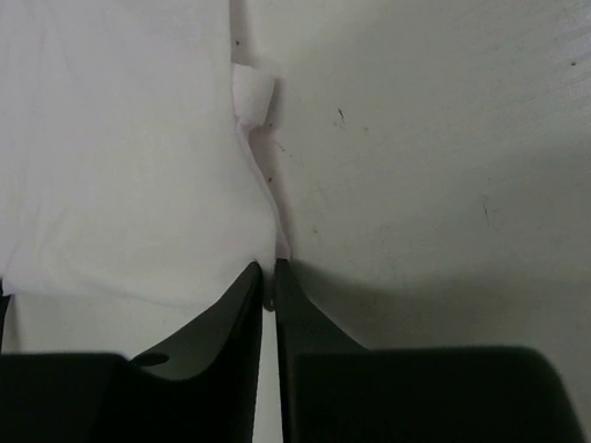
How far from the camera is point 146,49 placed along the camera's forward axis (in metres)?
0.18

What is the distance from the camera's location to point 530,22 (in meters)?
0.09

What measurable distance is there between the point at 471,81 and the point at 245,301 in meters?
0.07

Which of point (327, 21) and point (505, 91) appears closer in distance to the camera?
point (505, 91)

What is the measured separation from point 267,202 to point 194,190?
3.7 centimetres

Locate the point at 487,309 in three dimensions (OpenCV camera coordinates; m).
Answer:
(0.045, 0.021, 0.108)

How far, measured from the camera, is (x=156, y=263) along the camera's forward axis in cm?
19.7

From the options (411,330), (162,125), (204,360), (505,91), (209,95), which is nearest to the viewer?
(204,360)

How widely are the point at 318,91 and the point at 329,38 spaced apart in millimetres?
15

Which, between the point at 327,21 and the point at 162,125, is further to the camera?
the point at 162,125

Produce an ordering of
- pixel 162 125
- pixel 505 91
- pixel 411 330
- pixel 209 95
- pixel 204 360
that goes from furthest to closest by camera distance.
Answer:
1. pixel 162 125
2. pixel 209 95
3. pixel 411 330
4. pixel 505 91
5. pixel 204 360

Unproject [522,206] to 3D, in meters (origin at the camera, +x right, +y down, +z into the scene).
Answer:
(0.049, -0.003, 0.099)

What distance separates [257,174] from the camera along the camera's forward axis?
0.15 meters

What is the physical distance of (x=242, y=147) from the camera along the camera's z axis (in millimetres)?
147

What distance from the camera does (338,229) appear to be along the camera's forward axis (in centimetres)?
13.4

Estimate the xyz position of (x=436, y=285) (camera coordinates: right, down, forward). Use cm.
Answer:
(3.6, 1.6, 11.6)

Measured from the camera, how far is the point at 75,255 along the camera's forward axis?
255 mm

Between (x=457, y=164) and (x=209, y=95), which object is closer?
(x=457, y=164)

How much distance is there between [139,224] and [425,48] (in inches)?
5.73

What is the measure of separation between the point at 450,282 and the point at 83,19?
7.89 inches

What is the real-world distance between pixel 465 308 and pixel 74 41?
0.21 meters

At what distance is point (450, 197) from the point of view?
11.0cm

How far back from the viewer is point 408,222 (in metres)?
0.12
